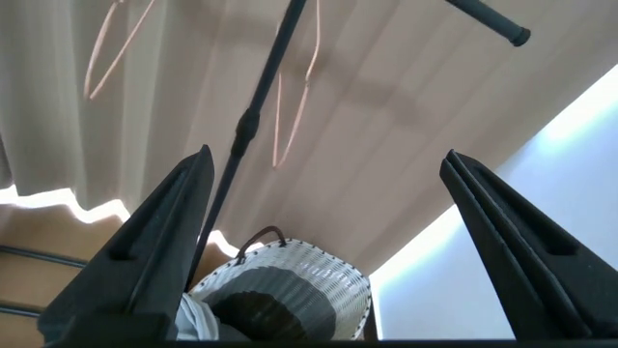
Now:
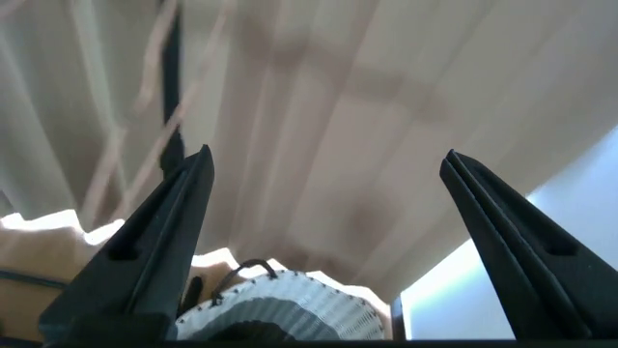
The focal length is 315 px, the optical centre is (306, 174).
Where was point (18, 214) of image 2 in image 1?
[14, 189]
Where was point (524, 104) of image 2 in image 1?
[476, 117]
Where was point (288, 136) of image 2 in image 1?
[295, 129]
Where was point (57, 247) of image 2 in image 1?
[55, 224]
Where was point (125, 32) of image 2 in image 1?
[182, 28]
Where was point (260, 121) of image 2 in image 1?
[275, 114]
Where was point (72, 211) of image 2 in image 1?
[69, 189]
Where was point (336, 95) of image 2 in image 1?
[341, 98]
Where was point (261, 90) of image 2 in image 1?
[283, 88]
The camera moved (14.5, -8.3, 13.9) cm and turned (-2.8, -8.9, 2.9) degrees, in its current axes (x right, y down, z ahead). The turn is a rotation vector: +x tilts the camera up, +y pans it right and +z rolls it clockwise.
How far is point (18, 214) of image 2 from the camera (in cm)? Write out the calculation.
Match in image 1: (14, 189)
Lens distortion: small
Without the rotation = (14, 189) rotated by (2.8, 8.9, -2.9) degrees = (95, 185)
Disparity in x = 95 - 18 = 77 px
Pixels from centre = 95 - 306 = -211 px
Depth = (focal length * move right - pixels from centre * move ahead) / disparity = (315 * 14.5 - (-211) * 13.9) / 77 = (4567.5 - (-2932.9)) / 77 = 7500.4 / 77 = 97.4 cm
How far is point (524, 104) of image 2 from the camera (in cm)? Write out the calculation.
Match in image 1: (476, 117)
Lens distortion: small
Without the rotation = (476, 117) rotated by (2.8, 8.9, -2.9) degrees = (544, 83)
Disparity in y = 83 - 104 = -21 px
Pixels from centre = 83 - 174 = -91 px
Depth = (focal length * move down - pixels from centre * move ahead) / disparity = (315 * (-8.3) - (-91) * 13.9) / (-21) = (-2614.5 - (-1264.9)) / (-21) = -1349.6 / (-21) = 64.3 cm
